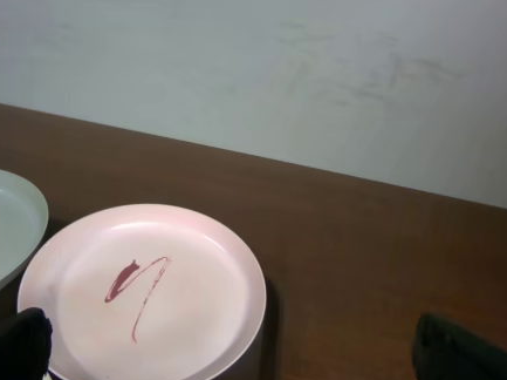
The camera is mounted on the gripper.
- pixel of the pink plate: (145, 296)
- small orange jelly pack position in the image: No small orange jelly pack in this image.
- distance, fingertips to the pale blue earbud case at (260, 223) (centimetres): Not in this picture.
